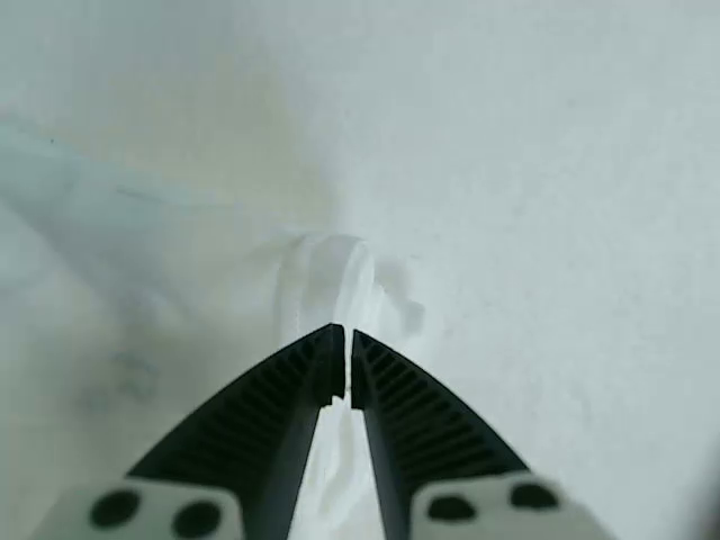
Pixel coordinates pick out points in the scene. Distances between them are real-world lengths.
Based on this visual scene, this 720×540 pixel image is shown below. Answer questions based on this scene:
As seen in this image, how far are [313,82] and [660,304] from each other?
15.6 cm

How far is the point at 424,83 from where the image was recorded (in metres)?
0.19

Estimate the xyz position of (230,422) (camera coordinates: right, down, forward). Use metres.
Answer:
(-0.027, 0.029, 0.096)

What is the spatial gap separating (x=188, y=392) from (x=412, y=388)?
0.12 meters

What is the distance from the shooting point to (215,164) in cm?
19.3

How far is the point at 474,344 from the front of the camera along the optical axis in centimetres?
19.6

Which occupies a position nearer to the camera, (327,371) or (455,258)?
(327,371)

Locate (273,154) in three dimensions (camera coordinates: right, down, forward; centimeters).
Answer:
(-3.7, -4.4, 19.2)

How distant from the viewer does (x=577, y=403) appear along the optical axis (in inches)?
7.77

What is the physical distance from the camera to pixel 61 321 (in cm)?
18.8

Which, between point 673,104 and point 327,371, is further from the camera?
point 673,104

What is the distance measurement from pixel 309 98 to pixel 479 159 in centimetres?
6.8

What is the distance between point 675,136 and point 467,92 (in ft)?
0.26

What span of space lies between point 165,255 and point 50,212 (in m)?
0.04

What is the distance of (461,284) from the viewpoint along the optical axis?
0.638ft

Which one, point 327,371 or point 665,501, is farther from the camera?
point 665,501

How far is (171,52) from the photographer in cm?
19.2

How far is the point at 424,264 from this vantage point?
194 millimetres

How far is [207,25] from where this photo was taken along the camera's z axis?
19.1 centimetres

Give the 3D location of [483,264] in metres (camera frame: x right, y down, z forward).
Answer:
(0.043, -0.002, 0.194)

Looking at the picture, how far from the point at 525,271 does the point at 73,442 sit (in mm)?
184
